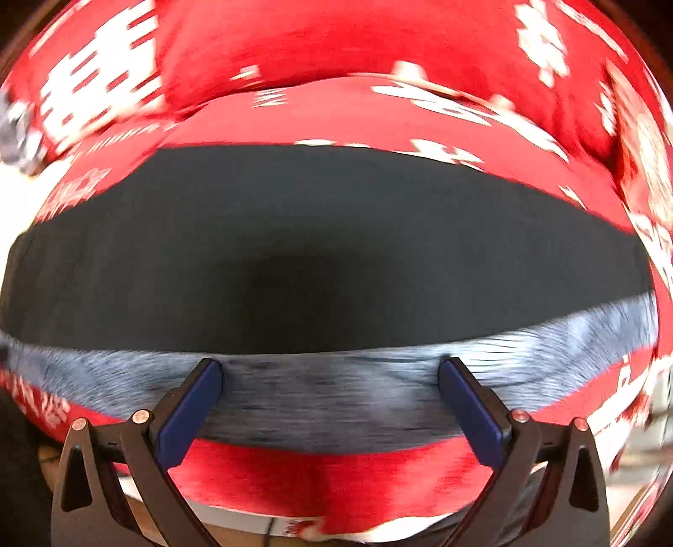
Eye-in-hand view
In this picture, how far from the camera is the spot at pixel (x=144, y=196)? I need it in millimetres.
146 mm
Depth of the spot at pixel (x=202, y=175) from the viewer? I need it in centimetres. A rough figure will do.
15 cm
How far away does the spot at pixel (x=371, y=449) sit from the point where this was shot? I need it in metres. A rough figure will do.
0.10 m
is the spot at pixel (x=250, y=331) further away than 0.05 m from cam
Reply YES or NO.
YES
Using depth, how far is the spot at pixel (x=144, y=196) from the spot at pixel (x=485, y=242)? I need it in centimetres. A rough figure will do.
23 cm
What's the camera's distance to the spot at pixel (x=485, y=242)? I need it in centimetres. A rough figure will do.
13 cm
